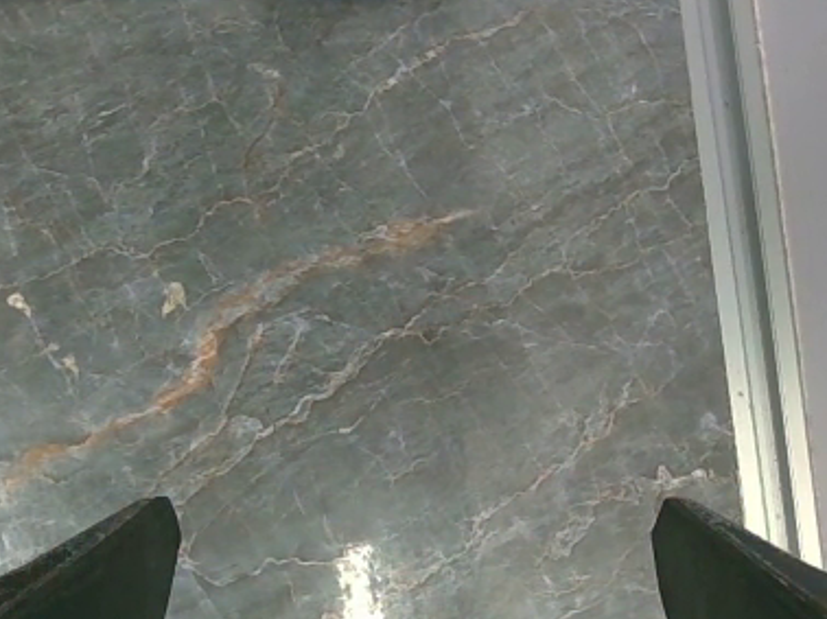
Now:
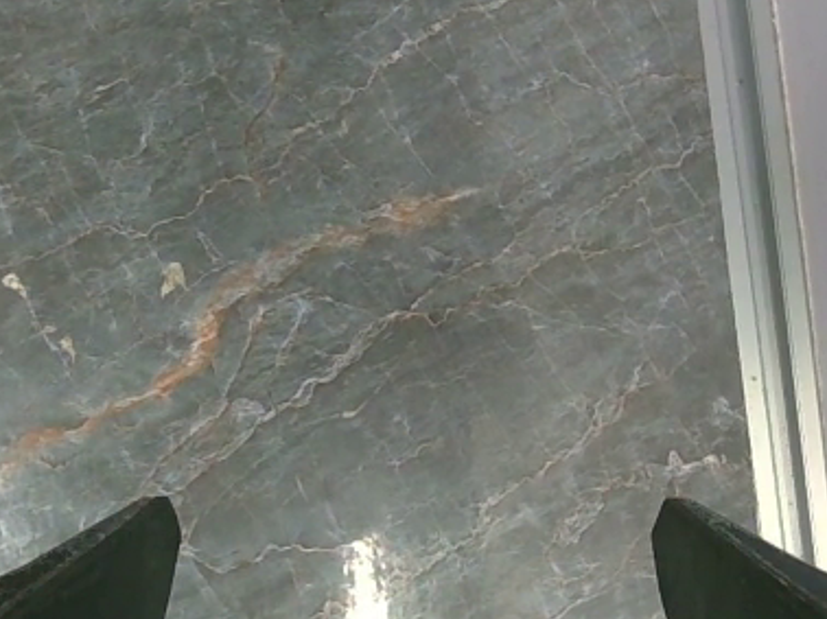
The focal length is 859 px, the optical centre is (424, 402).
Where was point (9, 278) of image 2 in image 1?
[14, 298]
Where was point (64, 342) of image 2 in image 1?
[67, 360]
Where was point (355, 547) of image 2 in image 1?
[351, 560]
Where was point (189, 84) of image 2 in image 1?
[190, 109]
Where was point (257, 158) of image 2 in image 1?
[256, 181]
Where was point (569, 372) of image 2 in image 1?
[561, 389]
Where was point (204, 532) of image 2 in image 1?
[203, 546]
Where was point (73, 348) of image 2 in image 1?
[76, 366]
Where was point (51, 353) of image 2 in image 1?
[54, 370]
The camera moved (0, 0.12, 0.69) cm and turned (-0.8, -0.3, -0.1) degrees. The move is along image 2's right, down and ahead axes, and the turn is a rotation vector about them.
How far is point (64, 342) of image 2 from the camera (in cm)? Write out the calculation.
In image 1: (67, 360)
Lens distortion: small
Corrected for the turn = (67, 360) rotated by (0.8, 0.3, 0.1) degrees = (72, 347)
Shift in x = 72 - 64 = 8 px, too small to triangulate
Depth by eye ≈ 26.4 cm
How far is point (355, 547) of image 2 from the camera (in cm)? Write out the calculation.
In image 1: (351, 560)
Lens distortion: small
Corrected for the turn = (351, 560) rotated by (0.8, 0.3, 0.1) degrees = (355, 547)
Shift in x = 355 - 355 = 0 px, too small to triangulate
Depth by eye ≈ 27.9 cm
